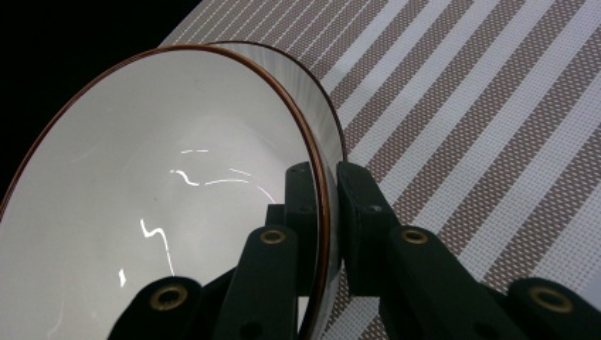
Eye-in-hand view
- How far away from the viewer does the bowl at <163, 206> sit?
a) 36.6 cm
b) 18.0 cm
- b)
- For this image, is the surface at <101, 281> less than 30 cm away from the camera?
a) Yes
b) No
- a)
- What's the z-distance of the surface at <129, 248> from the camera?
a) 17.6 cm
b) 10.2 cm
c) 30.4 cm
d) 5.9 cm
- a)
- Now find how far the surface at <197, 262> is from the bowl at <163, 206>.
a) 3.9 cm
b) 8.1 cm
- a)
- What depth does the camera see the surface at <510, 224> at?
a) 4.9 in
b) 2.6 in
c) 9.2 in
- a)
